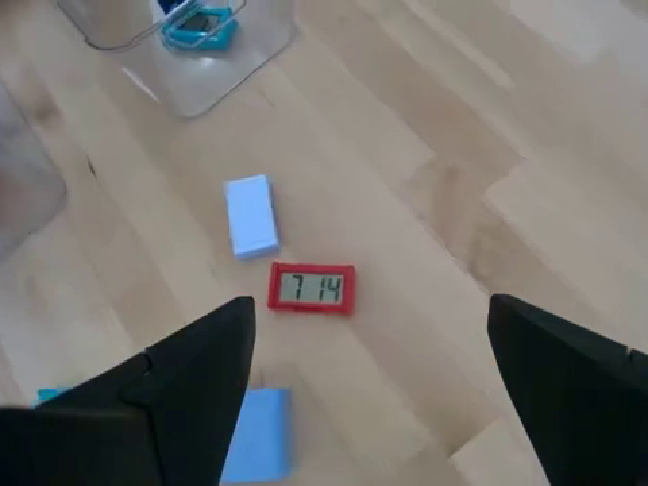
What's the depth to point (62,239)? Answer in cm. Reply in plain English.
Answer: That's 38.7 centimeters.
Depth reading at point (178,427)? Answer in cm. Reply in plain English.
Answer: Roughly 6.7 centimeters from the viewpoint.
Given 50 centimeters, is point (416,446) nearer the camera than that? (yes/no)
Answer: yes
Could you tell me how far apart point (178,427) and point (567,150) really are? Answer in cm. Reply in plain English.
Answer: Close to 35.2 centimeters.
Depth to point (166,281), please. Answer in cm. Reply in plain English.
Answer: It's about 35.7 centimeters away.
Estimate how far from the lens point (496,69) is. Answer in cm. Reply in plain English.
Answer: Close to 36.3 centimeters.
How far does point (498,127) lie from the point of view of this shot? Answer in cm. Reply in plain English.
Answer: That's 34.7 centimeters.
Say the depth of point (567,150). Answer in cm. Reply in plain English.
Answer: Roughly 33.1 centimeters from the viewpoint.
